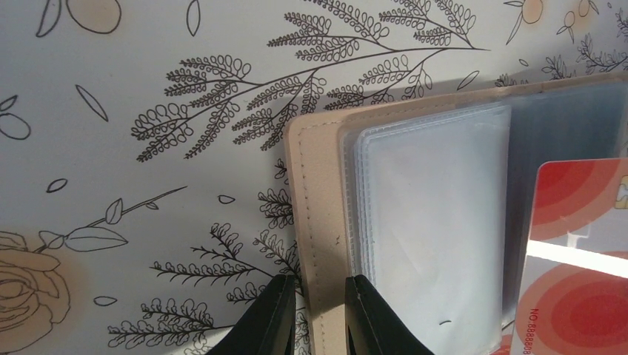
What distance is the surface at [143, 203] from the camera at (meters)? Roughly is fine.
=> 0.08 meters, roughly.
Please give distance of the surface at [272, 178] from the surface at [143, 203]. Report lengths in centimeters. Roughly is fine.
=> I get 3 centimeters.
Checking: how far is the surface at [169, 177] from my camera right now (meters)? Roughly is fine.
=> It's 0.08 meters away.
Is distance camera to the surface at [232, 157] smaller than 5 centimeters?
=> No.
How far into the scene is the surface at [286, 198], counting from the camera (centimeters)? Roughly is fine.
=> About 9 centimeters.
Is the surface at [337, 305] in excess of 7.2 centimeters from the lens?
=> Yes.
